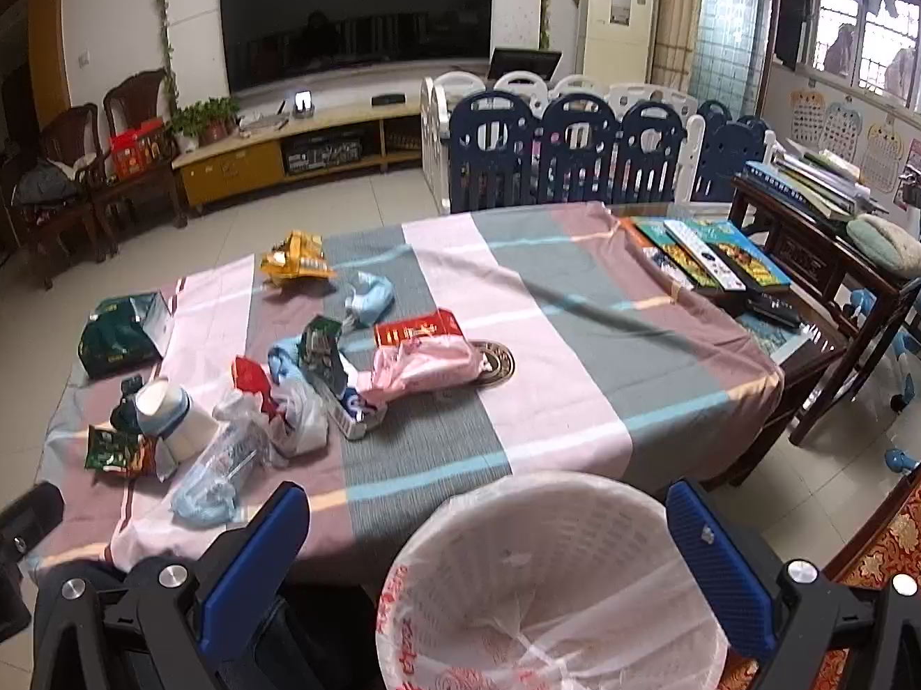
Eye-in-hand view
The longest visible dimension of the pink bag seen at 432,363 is 13 centimetres.
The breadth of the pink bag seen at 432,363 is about 5 centimetres.
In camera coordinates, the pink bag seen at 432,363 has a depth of 42 centimetres.
